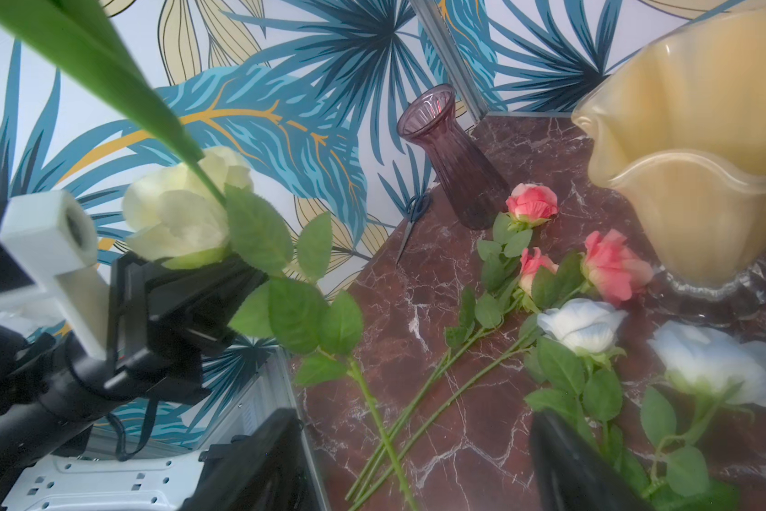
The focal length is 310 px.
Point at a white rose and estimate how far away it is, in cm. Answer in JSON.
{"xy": [710, 362], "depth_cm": 25.0}
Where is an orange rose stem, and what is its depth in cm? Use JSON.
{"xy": [448, 359], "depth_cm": 43.7}
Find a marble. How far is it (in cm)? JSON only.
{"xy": [466, 458], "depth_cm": 36.6}
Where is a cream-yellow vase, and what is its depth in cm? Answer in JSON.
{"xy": [722, 116], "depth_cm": 22.8}
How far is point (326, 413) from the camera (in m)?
0.534
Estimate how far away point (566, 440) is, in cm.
7.7
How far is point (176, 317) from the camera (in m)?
0.196
